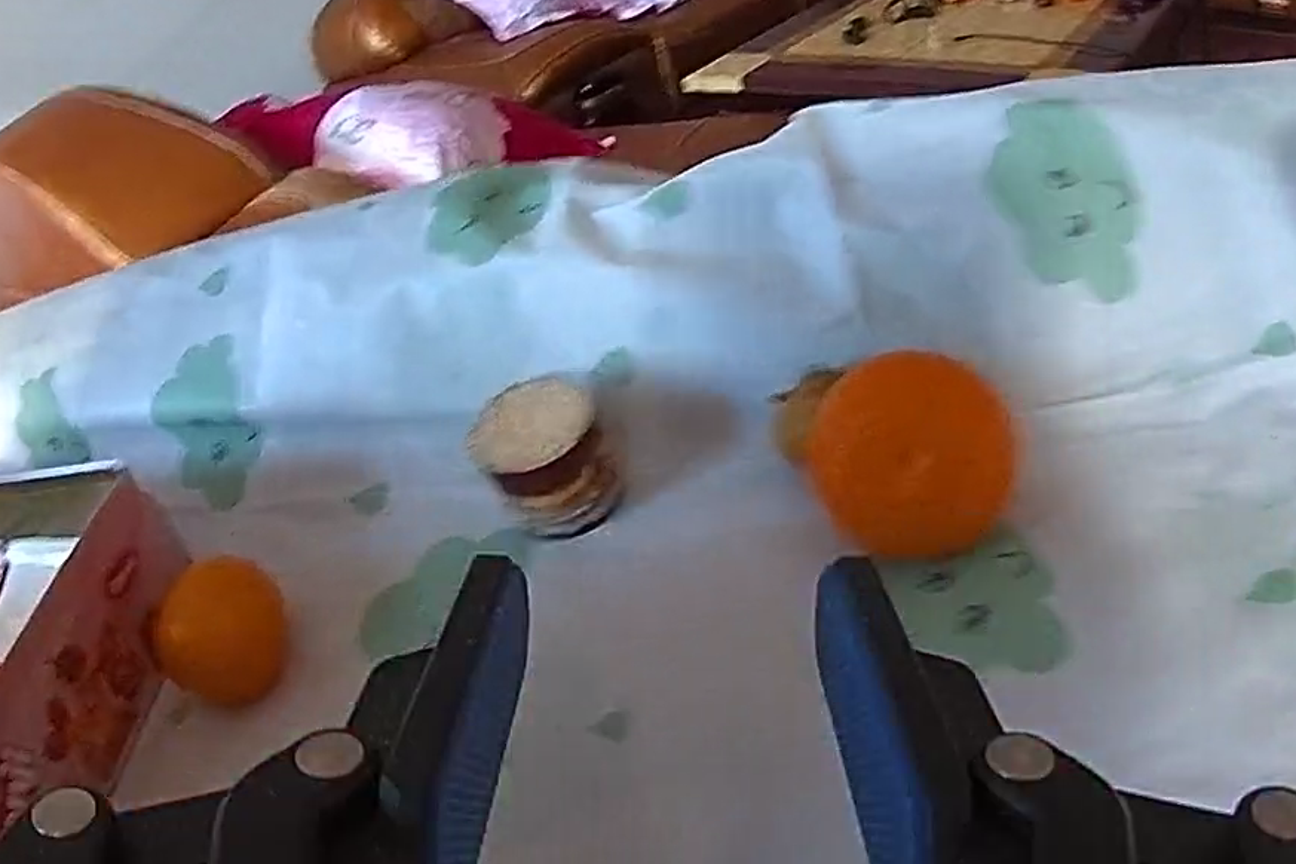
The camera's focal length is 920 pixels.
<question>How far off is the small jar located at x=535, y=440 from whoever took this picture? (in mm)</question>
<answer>231 millimetres</answer>
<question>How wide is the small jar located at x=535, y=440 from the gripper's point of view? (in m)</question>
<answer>0.031 metres</answer>
